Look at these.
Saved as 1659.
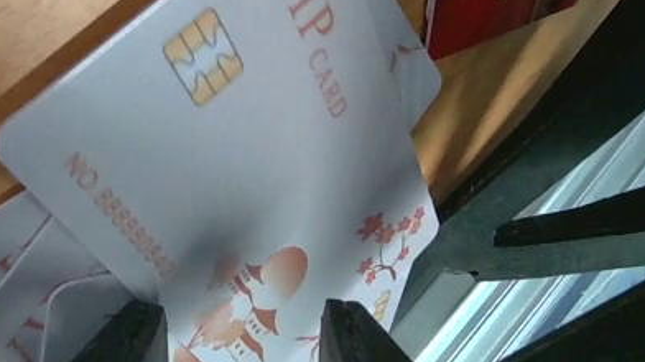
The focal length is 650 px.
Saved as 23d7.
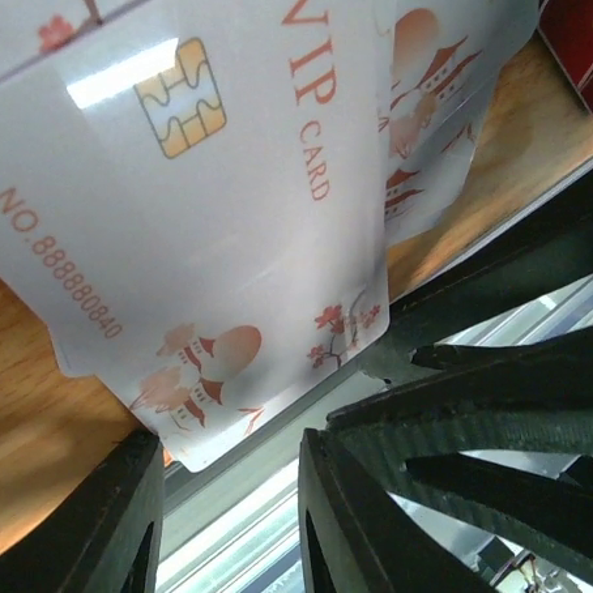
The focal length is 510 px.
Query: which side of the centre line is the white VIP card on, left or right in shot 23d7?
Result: Left
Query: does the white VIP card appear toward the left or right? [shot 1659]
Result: Left
